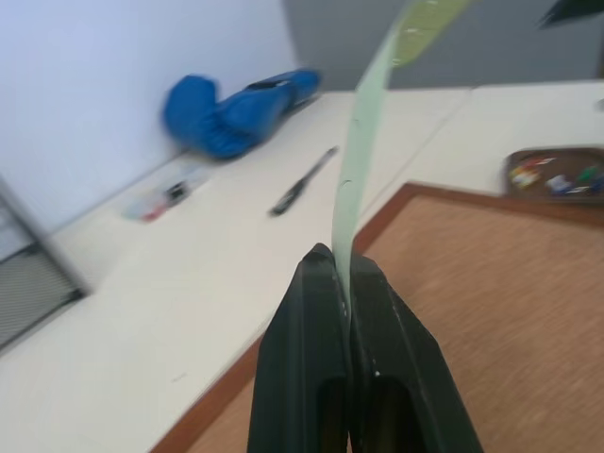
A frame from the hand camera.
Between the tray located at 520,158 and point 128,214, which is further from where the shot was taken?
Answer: Point 128,214
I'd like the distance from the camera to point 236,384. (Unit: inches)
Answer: 9.1 inches
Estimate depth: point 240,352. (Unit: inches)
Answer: 10.5 inches
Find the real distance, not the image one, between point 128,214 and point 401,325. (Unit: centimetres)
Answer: 52.0 centimetres
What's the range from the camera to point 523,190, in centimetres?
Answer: 31.6 centimetres
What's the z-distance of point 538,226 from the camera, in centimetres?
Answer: 27.5 centimetres
